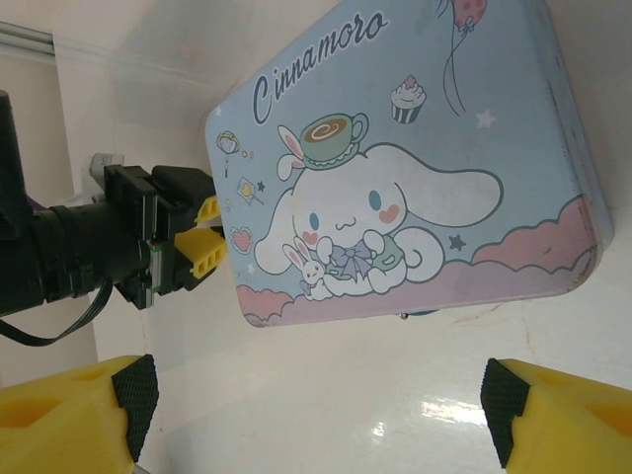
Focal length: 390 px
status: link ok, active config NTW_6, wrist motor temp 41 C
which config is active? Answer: The active config is NTW_6.
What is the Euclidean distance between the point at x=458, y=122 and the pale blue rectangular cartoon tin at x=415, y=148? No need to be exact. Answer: I'd say 2 cm.
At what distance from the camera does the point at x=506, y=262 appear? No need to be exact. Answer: I'd estimate 12 cm.
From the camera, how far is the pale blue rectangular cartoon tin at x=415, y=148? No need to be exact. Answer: Looks like 14 cm.
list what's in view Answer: cartoon tin, second robot gripper, yellow gripper fingertips, white surface
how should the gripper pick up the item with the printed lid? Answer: Grip it gently across its narrower side and keep it level, in case the lid comes loose or something inside shifts.
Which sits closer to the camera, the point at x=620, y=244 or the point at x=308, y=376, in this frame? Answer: Going with the point at x=620, y=244.
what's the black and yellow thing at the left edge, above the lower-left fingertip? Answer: another robot arm's gripper
